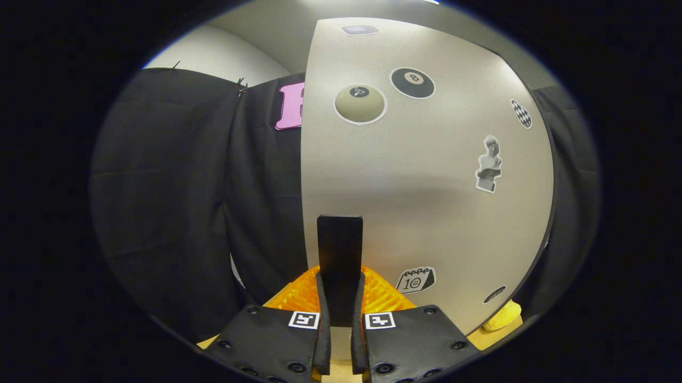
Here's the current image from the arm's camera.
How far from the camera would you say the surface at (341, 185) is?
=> 135 mm from the camera.
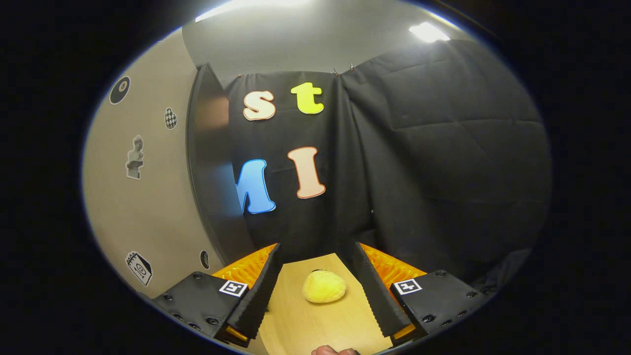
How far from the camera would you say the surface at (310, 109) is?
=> 872 mm from the camera.
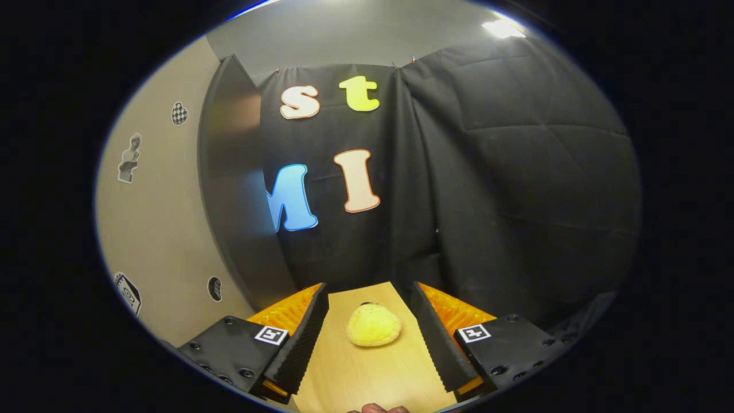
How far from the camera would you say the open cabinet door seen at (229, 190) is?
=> 273 mm from the camera.
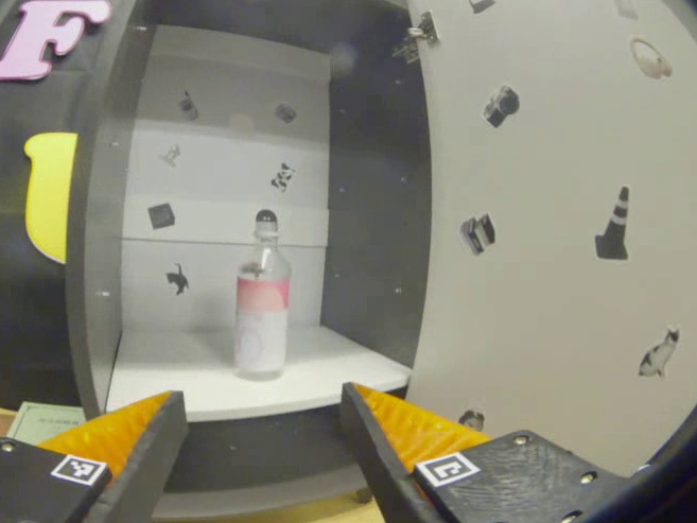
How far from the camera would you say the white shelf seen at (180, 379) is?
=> 340 mm from the camera.
